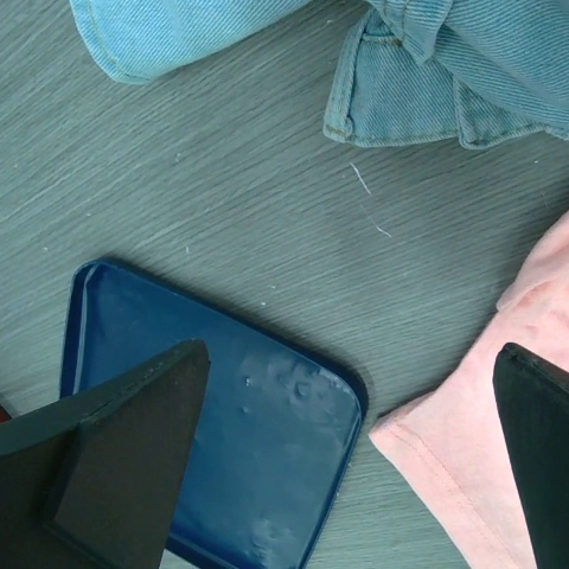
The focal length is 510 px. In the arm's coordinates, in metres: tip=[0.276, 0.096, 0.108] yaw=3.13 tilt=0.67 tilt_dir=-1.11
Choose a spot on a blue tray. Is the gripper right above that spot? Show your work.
Blue tray: at (283, 409)
Where the gripper would land: (421, 272)
Gap right in the image ≈ -0.074 m
Gap up in the image ≈ -0.086 m
Image right, in the arm's axes = (cos(yaw), sin(yaw)) = (cos(3.13), sin(3.13)) = (-1.000, 0.012)
Image up, in the arm's axes = (-sin(yaw), cos(yaw)) = (-0.012, -1.000)
Move = gap right · image right + gap up · image up = -0.074 · (-1.000, 0.012) + (-0.086) · (-0.012, -1.000) = (0.075, 0.085) m
New position = tip + move = (0.276, 0.096) + (0.075, 0.085) = (0.351, 0.181) m
Distance to move = √(0.075² + 0.085²) = 0.113 m
Lined up (within 0.02 m)? 0.113 ≥ 0.02, so no
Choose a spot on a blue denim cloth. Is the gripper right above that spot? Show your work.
Blue denim cloth: at (461, 64)
Where the gripper would land: (421, 272)
Gap right in the image ≈ 0.020 m
Gap up in the image ≈ 0.083 m
Image right, in the arm's axes = (cos(yaw), sin(yaw)) = (cos(3.13), sin(3.13)) = (-1.000, 0.012)
Image up, in the arm's axes = (-sin(yaw), cos(yaw)) = (-0.012, -1.000)
Move = gap right · image right + gap up · image up = 0.020 · (-1.000, 0.012) + 0.083 · (-0.012, -1.000) = (-0.021, -0.083) m
New position = tip + move = (0.276, 0.096) + (-0.021, -0.083) = (0.255, 0.013) m
Distance to move = √((-0.021)² + (-0.083)²) = 0.086 m
Lined up (within 0.02 m)? 0.086 ≥ 0.02, so no
